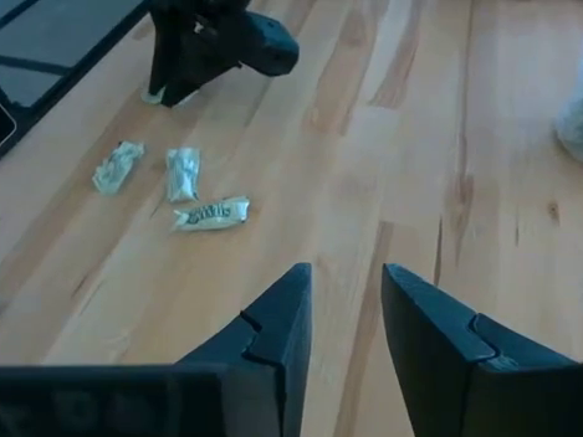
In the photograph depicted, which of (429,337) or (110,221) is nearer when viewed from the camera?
(429,337)

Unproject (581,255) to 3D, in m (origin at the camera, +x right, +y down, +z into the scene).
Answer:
(0.206, 0.026, 0.273)

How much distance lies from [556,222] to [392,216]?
12.3 centimetres

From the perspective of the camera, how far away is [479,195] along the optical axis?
1.009 feet

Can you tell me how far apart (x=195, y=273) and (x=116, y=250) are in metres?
0.06

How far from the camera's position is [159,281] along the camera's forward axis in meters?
0.28

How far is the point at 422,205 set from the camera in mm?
305

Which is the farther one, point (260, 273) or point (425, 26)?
point (425, 26)

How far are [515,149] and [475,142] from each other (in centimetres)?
3.4

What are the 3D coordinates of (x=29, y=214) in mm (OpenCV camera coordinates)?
(-197, -3, 317)

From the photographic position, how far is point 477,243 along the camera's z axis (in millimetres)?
283

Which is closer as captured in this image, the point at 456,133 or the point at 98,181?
the point at 98,181

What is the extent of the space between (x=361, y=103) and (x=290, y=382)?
13.63 inches

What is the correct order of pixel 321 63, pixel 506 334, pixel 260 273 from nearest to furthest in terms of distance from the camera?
pixel 506 334 → pixel 260 273 → pixel 321 63

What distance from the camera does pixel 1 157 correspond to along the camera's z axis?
353 millimetres

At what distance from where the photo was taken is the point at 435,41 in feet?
1.43

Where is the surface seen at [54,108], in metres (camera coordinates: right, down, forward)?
(-0.220, -0.102, 0.388)

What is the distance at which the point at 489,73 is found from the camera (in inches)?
15.64

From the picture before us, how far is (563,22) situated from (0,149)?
1.945 ft

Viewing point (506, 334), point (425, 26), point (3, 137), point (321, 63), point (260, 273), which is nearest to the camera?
point (506, 334)

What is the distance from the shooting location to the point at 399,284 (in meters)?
0.09

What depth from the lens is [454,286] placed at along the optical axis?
0.868ft

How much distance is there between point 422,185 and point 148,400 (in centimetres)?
30.7
